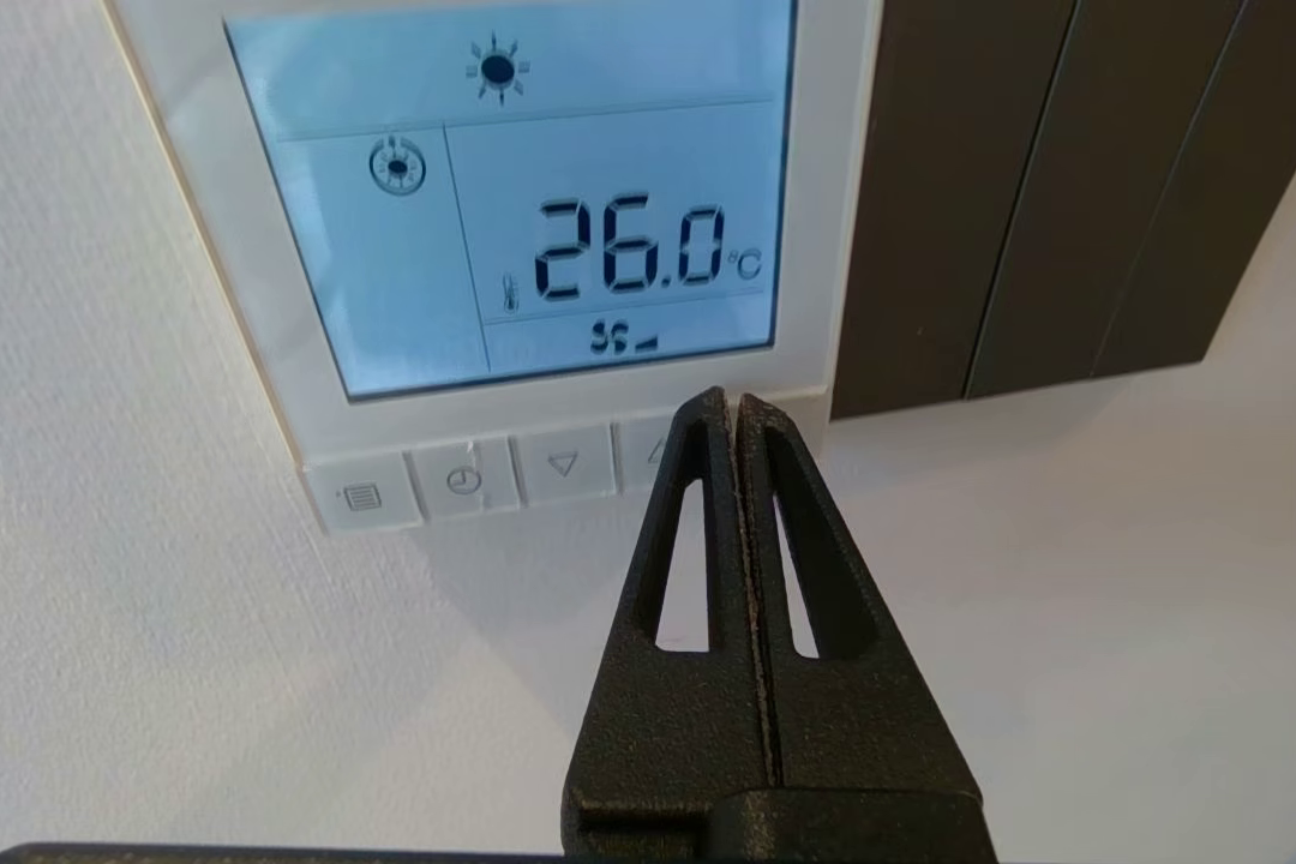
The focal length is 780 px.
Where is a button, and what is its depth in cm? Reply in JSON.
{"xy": [467, 481], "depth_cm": 12.8}
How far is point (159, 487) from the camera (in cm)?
13.4
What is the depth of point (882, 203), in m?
0.12
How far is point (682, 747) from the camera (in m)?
0.07
